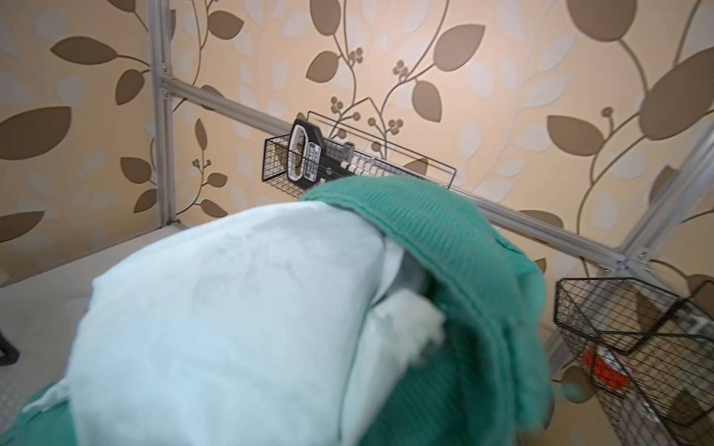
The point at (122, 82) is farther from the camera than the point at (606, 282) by 121 millimeters.
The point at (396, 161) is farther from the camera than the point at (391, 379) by 526 millimeters.
